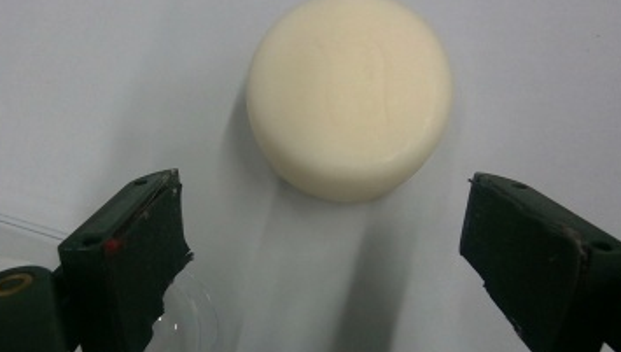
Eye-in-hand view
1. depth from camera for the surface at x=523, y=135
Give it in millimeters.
150 millimeters.
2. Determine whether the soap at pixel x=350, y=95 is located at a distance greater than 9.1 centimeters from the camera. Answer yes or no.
Yes.
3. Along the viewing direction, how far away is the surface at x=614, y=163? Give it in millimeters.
147 millimeters.
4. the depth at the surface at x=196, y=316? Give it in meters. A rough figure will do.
0.14 meters.
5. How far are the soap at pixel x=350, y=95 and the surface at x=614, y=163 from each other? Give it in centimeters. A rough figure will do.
11 centimeters.
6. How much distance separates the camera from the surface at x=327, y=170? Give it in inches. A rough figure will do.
4 inches.
